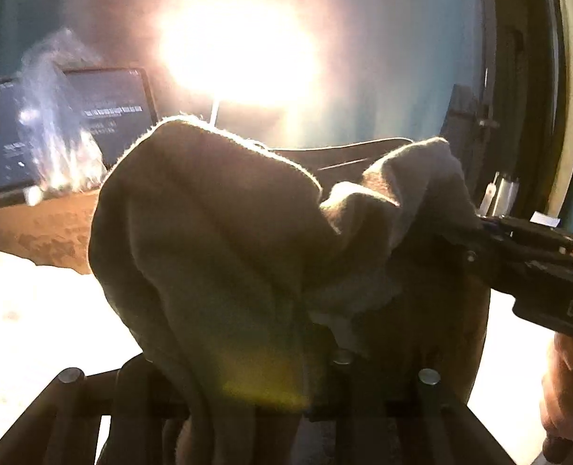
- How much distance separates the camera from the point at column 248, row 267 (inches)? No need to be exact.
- 3 in
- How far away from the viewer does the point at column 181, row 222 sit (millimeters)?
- 62 mm
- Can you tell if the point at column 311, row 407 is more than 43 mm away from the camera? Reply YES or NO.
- YES
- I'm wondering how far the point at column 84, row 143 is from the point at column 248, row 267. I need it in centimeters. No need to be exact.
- 29 cm
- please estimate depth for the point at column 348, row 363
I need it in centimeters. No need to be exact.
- 8 cm
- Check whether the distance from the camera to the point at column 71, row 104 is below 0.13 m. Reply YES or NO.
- NO
